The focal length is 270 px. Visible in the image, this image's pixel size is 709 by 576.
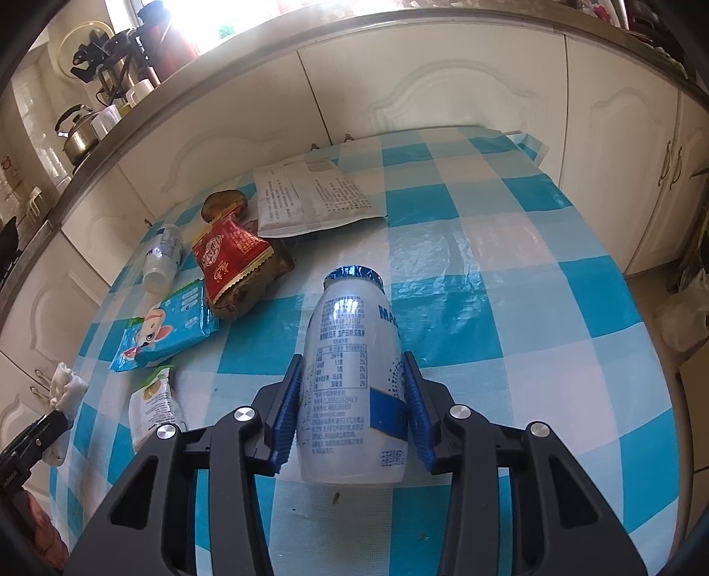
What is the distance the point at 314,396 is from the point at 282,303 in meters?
0.099

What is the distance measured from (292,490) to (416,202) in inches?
8.60

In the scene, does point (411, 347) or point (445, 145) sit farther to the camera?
point (445, 145)

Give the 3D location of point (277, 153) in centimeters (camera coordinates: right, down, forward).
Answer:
(-12.3, -21.7, 37.1)

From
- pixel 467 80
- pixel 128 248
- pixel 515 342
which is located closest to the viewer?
pixel 515 342

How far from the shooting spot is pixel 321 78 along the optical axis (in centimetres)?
28.1

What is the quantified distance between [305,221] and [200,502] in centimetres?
19.9

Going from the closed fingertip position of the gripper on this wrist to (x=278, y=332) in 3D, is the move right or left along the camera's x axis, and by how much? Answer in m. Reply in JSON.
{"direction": "left", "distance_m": 0.050}

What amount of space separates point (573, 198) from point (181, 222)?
71.6cm

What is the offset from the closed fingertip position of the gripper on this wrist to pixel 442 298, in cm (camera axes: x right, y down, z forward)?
(4.8, -3.4, 1.9)

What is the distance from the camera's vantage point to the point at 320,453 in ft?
0.261

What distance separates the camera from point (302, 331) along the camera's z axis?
0.159 m

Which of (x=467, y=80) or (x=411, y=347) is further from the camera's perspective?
(x=467, y=80)

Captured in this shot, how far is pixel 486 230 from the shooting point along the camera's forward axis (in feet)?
0.571

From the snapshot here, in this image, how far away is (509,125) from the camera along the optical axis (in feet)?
1.028

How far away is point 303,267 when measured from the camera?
0.642ft

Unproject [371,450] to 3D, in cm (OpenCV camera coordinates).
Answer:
(0.5, 5.2, 8.0)

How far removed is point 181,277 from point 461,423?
10.96 inches

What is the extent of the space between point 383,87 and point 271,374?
1.207 feet

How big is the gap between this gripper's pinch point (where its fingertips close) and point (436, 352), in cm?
3.9

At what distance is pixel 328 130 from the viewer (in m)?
0.347

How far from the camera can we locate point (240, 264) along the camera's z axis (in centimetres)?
16.5

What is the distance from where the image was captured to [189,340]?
16.5 cm

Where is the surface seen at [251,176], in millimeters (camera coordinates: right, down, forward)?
(-162, -181, 372)

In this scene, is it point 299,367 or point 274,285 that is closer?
point 299,367

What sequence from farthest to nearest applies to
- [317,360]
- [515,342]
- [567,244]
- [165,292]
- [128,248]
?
[128,248]
[165,292]
[567,244]
[515,342]
[317,360]

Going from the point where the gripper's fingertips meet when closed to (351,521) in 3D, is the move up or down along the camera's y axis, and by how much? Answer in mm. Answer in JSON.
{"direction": "down", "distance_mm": 60}
